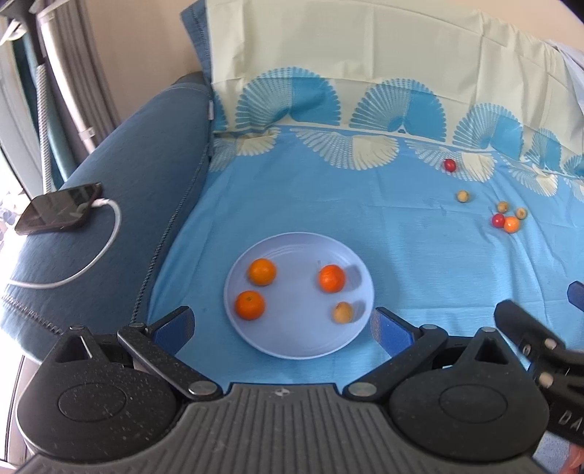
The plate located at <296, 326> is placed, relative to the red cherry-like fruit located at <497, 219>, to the left in this shot.
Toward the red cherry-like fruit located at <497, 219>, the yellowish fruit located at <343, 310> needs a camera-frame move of 36 cm right, 13 cm up and 10 cm forward.
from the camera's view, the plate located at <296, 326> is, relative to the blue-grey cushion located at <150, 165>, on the right.
